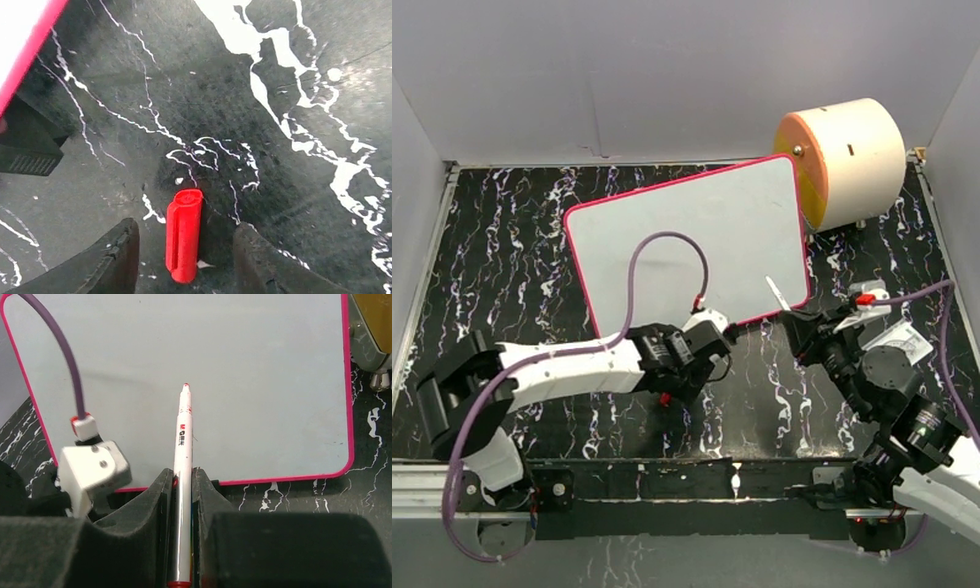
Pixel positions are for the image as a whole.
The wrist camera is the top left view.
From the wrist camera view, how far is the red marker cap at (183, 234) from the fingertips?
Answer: Approx. 0.011 metres.
